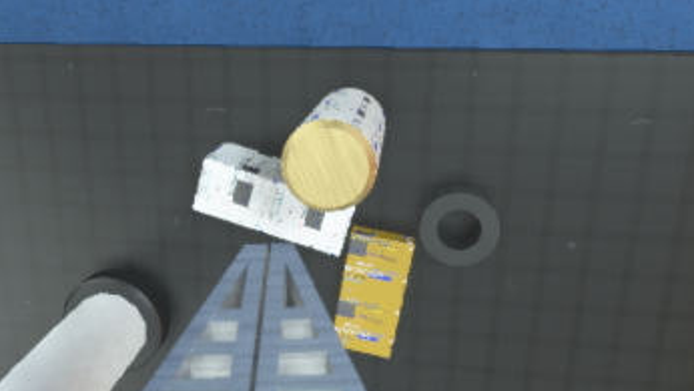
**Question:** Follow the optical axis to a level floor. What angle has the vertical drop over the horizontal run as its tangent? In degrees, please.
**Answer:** 72 deg

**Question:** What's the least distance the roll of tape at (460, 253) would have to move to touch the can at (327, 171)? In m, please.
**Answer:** 0.056 meters

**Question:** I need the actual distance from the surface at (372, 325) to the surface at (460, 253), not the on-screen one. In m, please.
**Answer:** 0.092 meters

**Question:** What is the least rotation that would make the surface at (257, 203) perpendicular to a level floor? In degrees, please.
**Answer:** 90 deg

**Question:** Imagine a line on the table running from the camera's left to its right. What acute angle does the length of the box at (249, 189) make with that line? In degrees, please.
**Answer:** 17 deg

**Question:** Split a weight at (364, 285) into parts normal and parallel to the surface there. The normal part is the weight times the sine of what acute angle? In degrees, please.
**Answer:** 90 deg

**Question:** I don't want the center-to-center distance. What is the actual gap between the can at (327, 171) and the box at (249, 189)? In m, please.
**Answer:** 0.017 meters

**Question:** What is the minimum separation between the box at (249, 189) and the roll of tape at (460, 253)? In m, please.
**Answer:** 0.050 meters

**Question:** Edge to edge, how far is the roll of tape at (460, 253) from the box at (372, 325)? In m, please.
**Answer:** 0.006 meters

